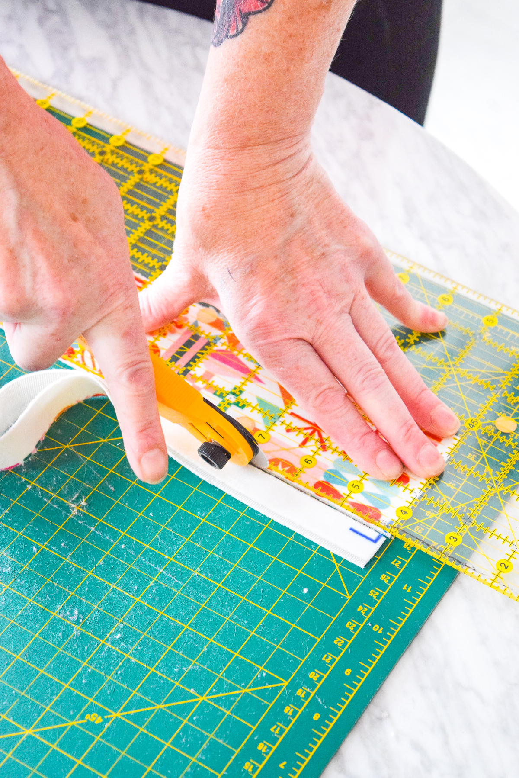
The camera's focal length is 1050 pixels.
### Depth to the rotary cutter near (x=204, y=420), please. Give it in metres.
0.463 m, roughly.

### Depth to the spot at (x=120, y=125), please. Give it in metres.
0.616 m, roughly.

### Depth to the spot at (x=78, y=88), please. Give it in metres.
0.629 m, roughly.

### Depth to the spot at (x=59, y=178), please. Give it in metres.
0.381 m, roughly.

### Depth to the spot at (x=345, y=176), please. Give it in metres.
0.584 m, roughly.

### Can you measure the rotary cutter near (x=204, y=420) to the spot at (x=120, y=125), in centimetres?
~23.5 cm

